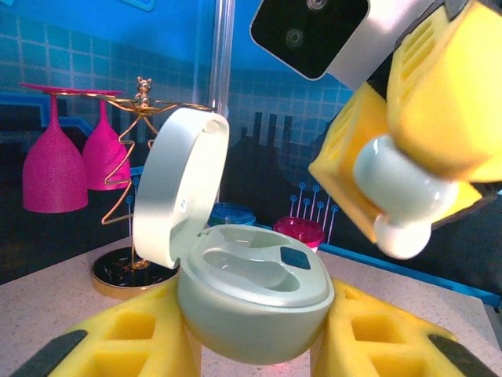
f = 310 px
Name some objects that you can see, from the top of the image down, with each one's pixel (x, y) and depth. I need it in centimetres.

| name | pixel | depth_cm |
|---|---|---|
| pink wine glass | [102, 152] | 52.0 |
| pink wine glass | [54, 180] | 41.3 |
| blue lidded container | [222, 213] | 58.7 |
| pink lidded container | [308, 232] | 54.2 |

